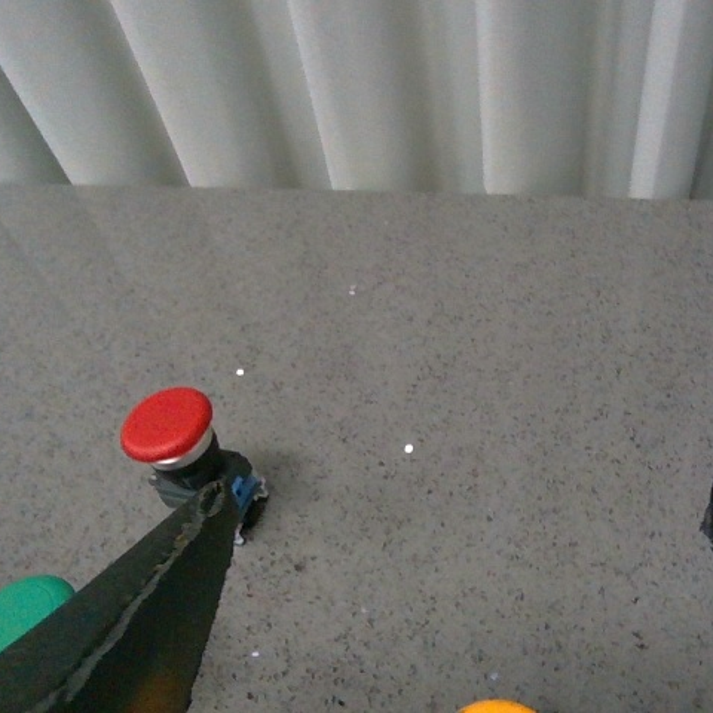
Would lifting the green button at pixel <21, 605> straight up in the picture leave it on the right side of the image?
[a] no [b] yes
[a]
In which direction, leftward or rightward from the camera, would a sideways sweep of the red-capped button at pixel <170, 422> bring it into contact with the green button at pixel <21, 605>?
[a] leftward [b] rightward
[a]
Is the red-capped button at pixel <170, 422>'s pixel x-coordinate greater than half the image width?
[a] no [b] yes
[a]
